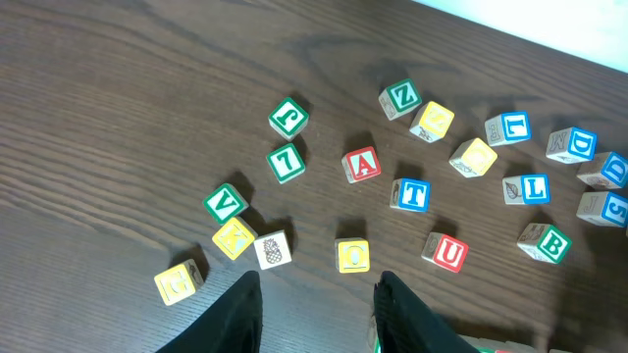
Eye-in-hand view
(1) Which way, left or right in the image, would the yellow-faced cube near (351, 255) be shoved if the yellow cube near (234, 236) were pushed straight into it?
Solution: right
(2) If the image were mirrored left-to-right, which side would the yellow cube near (234, 236) be on relative to the yellow-faced cube near (351, 255), right or left?
Solution: right
